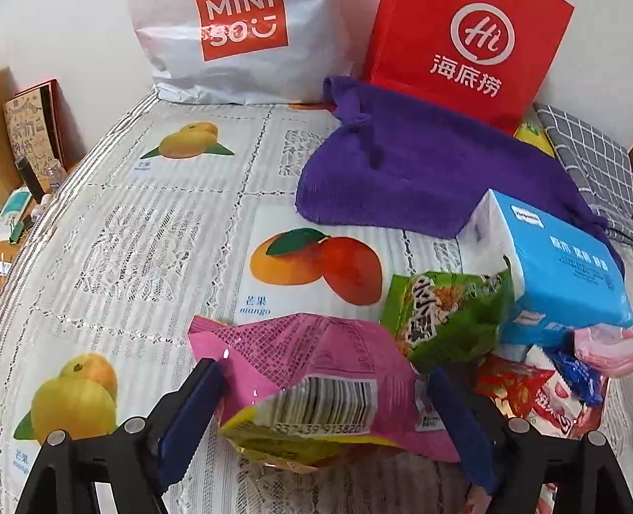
(1) Please report the distance between the lens and the surface at column 524, row 70.
Options: 6.5 inches | 10.7 inches
Solution: 10.7 inches
(2) how far away is the surface at column 326, row 86 from the camera in this shot
Options: 1.2 inches | 12.4 inches | 5.6 inches | 2.6 inches
Solution: 12.4 inches
(3) Find the depth of the surface at column 204, row 239.
Options: 7.4 inches | 4.2 inches
Solution: 7.4 inches
(4) How far from the camera would you say the surface at column 338, row 208 is?
Options: 4.6 inches | 25.3 inches | 14.4 inches | 8.2 inches
Solution: 8.2 inches
